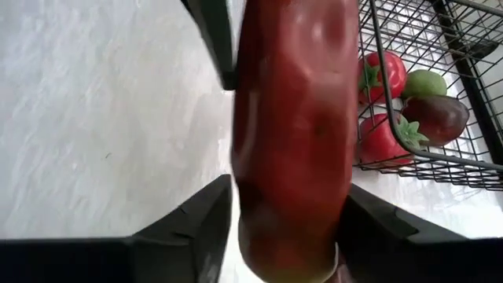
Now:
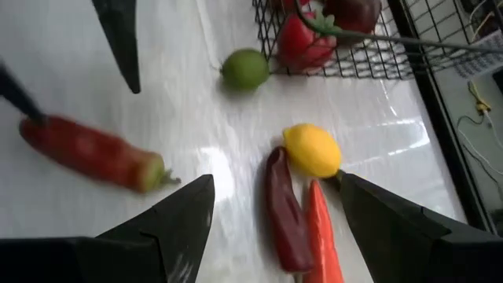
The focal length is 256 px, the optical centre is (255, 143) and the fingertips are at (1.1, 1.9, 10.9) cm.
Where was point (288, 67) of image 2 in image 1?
[361, 159]
